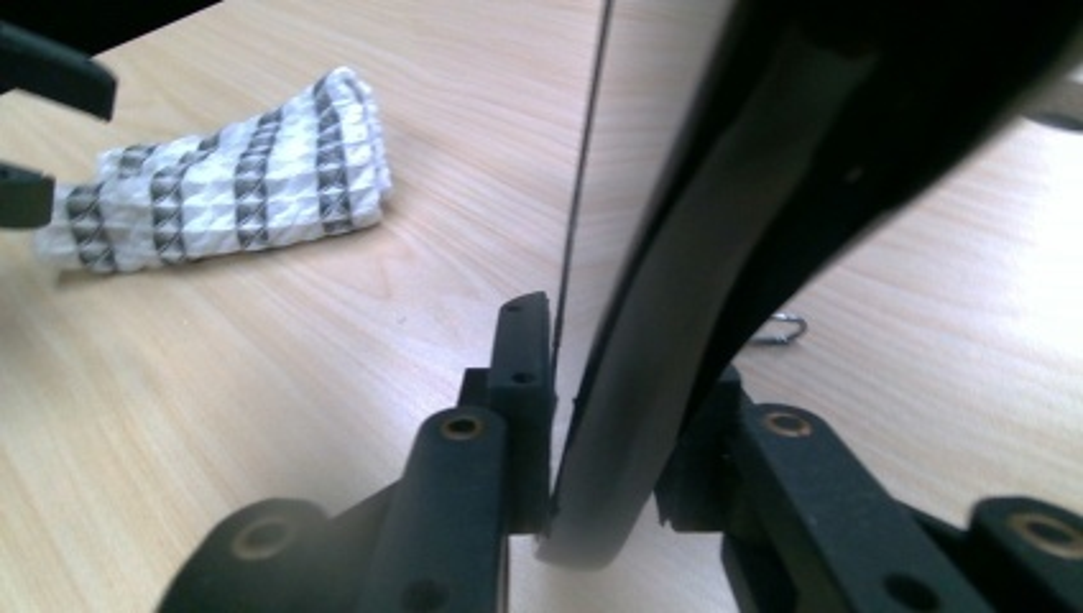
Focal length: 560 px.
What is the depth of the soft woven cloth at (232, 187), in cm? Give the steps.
Physical size ≈ 15.2 cm
Edges: (37, 252), (381, 138)
Apparent size = √((381 − 37)² + (252 − 138)²) = 362 px
Depth = focal length × physical size ÷ apparent size = 560 × 15.2 ÷ 362 = 23.5 cm
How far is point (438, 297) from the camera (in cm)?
22.2
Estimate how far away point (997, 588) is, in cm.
5.3
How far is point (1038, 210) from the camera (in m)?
0.224
